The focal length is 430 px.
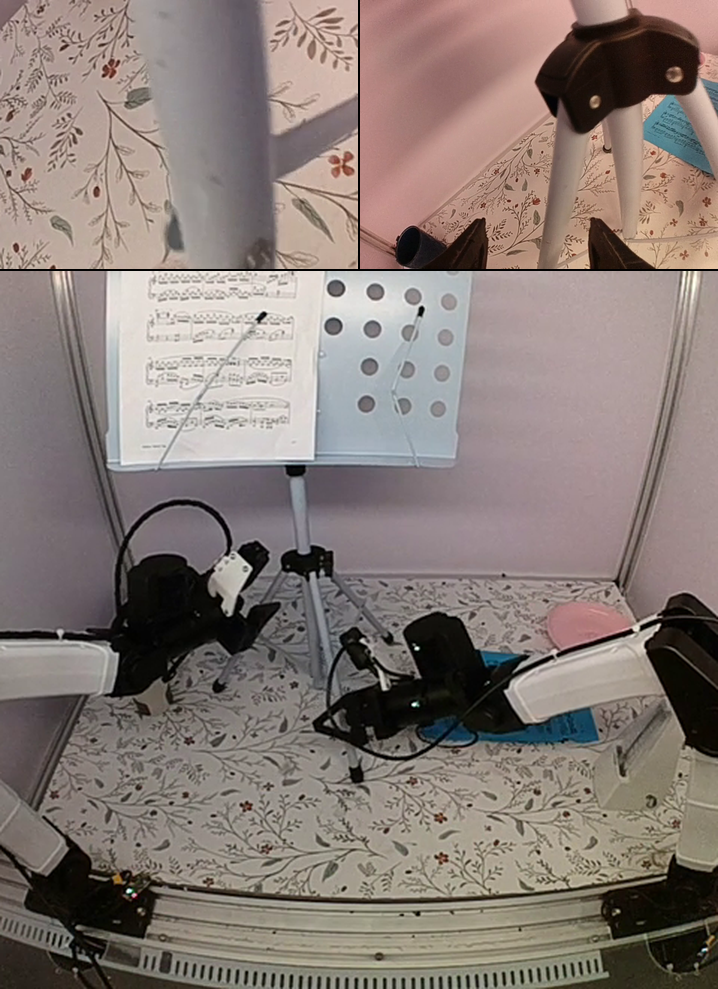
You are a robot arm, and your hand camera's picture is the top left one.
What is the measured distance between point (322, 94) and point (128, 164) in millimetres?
125

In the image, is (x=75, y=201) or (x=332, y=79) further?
(x=75, y=201)

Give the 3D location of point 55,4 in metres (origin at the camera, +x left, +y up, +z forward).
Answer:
(0.130, 0.141, 0.438)

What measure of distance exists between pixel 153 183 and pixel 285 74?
3.89 inches

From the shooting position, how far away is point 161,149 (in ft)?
0.861

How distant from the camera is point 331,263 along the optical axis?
17.9 centimetres

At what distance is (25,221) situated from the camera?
0.295 metres

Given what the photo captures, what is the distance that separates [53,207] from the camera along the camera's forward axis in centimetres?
28.6

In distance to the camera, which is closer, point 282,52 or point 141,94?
point 282,52

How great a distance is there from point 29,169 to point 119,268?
0.130 m

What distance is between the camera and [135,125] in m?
0.284

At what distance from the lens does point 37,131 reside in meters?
0.341

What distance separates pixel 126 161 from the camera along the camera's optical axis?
272mm

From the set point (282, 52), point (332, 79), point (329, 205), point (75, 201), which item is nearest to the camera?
point (329, 205)

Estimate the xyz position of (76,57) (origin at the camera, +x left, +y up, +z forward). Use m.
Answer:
(0.087, 0.067, 0.362)

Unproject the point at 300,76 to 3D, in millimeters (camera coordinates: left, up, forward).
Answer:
(-68, 32, 236)

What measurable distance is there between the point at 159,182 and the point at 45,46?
0.736 ft

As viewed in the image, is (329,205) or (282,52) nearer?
(329,205)

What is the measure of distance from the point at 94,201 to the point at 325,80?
158 millimetres

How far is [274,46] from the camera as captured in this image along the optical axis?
25.6 cm

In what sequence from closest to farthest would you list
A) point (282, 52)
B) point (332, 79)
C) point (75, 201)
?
point (332, 79) → point (282, 52) → point (75, 201)

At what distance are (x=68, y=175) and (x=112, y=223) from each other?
0.062 m

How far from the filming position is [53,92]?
14.02 inches
